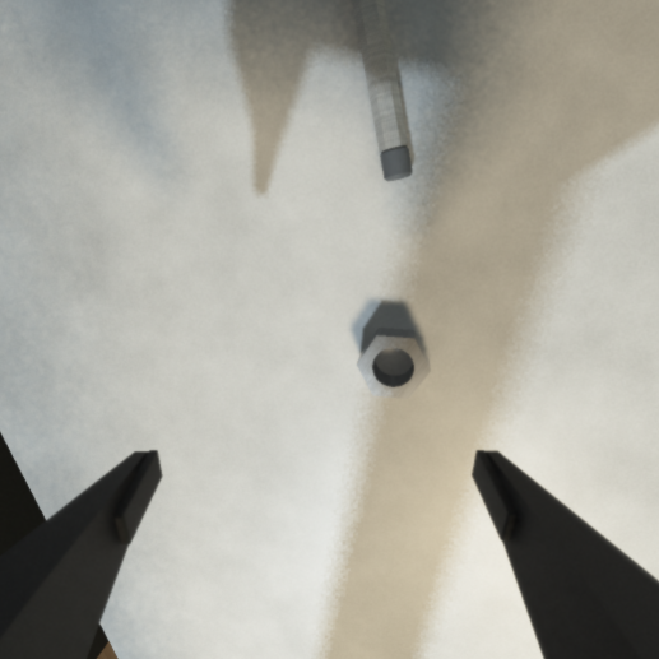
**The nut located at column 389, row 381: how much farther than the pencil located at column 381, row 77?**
29 mm

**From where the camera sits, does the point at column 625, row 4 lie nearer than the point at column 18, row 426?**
yes

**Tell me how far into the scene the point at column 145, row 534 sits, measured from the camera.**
234 mm

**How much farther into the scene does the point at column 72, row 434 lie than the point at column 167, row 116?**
48 mm

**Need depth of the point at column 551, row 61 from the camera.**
150 mm

